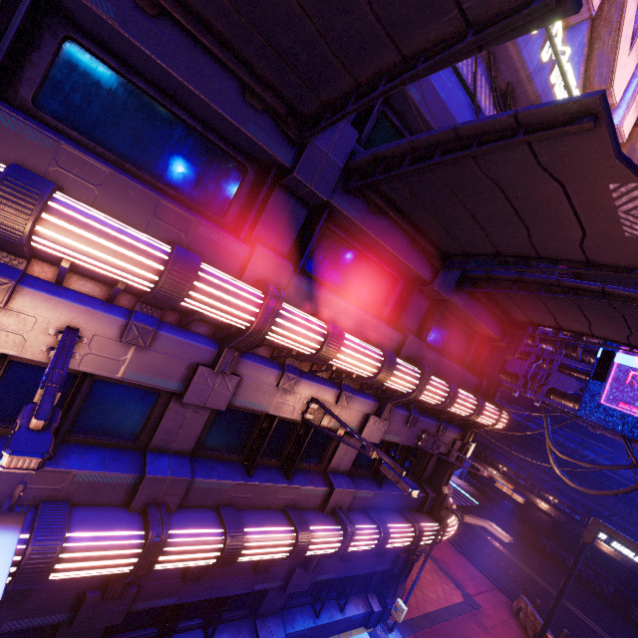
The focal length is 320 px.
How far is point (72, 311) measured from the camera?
478cm

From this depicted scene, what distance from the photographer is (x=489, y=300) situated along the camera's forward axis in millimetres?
10266

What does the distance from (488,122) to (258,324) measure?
4.37m

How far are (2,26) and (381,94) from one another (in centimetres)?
494

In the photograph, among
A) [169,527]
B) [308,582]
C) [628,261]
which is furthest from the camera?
[308,582]

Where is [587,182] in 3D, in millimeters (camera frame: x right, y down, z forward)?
(3579, -1813, 4250)

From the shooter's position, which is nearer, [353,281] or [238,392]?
[238,392]

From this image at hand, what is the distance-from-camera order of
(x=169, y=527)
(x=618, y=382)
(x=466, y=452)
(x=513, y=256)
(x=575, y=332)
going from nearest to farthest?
(x=169, y=527) < (x=513, y=256) < (x=575, y=332) < (x=466, y=452) < (x=618, y=382)

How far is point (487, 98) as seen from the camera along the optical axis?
7.95m

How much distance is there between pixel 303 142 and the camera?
562 cm

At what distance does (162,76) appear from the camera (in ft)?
15.8

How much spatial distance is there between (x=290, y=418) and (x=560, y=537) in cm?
3759

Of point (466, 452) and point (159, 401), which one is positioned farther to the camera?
point (466, 452)

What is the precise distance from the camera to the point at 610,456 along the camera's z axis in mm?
28312

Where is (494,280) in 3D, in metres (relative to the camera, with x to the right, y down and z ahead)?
(4.86, -1.06, 8.80)

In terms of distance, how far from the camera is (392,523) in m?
10.0

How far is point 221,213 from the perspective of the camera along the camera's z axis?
6.24 metres

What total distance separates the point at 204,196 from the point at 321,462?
7.59 m

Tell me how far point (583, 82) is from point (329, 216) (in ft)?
26.6

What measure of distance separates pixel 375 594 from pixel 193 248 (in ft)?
47.0

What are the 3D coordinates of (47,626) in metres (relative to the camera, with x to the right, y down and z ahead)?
(-5.40, 6.12, 6.34)

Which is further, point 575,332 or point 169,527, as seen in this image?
point 575,332

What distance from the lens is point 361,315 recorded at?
7.88m
